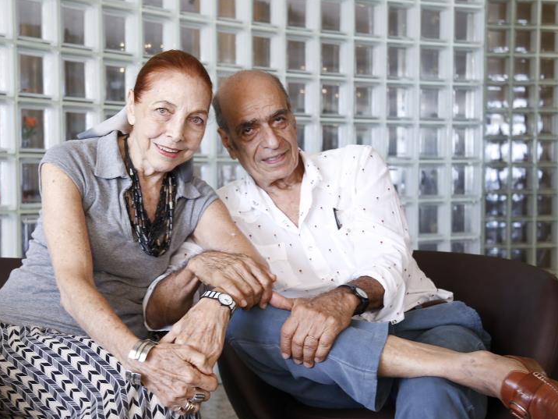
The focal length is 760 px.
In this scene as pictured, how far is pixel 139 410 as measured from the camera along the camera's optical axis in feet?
4.52

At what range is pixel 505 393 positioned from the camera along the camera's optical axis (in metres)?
1.41

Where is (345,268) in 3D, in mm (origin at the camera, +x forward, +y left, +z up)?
(1992, -174, -156)

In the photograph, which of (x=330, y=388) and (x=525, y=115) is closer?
(x=330, y=388)

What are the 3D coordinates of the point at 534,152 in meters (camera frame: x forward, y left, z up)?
(4.63, -1.53, 0.34)

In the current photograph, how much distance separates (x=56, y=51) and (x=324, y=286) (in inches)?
51.6

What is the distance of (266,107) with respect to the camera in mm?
2048

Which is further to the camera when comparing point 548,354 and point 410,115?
point 410,115

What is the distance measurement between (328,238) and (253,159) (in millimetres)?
297

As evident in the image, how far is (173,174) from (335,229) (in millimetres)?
476

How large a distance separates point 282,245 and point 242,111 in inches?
14.9

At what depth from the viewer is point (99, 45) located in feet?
8.88

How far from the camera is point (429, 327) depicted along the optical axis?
184 centimetres

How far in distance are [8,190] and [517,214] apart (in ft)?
10.5

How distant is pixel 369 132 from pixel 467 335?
1.97 metres

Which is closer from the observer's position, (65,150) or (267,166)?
(65,150)

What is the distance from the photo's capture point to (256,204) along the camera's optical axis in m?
2.06

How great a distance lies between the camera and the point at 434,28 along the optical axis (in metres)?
3.75

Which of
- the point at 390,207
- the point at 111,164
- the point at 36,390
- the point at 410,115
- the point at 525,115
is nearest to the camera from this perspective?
the point at 36,390

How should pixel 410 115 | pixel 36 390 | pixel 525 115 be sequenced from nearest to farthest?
pixel 36 390 < pixel 410 115 < pixel 525 115

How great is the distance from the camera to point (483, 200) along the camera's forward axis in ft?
12.8

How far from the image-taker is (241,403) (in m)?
1.71

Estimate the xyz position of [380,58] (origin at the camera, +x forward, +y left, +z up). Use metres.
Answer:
(3.57, -0.47, 0.71)
